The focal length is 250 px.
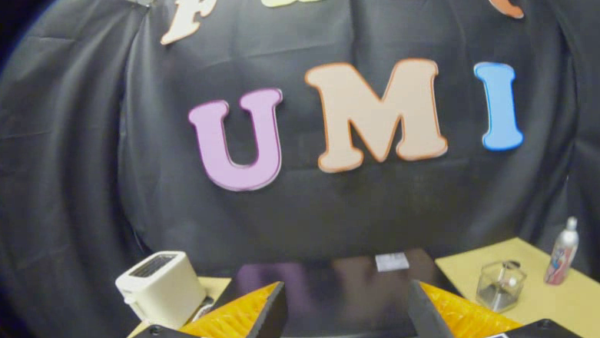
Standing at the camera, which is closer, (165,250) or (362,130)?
(362,130)

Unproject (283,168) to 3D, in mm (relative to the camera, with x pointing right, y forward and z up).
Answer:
(-46, 673, 2)

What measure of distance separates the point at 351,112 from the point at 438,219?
43.3cm

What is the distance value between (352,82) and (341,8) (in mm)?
297

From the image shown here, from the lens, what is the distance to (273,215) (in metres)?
0.694

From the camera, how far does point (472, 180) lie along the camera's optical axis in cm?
61.5

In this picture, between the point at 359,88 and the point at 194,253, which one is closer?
the point at 359,88

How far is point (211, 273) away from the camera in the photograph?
29.72 inches

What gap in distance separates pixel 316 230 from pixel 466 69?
0.704 m

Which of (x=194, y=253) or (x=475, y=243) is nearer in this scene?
(x=475, y=243)

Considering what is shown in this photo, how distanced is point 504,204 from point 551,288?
15.13 inches

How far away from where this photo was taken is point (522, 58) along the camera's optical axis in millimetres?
527

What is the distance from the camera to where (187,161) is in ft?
2.368

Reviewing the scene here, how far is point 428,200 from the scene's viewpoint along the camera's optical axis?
638 millimetres

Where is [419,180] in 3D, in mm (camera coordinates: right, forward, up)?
(323, 633, -35)

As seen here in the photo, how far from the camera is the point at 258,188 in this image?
691 millimetres

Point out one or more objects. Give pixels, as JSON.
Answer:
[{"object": "toaster oven", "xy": [339, 316]}]

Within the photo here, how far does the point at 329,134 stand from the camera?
0.638 meters
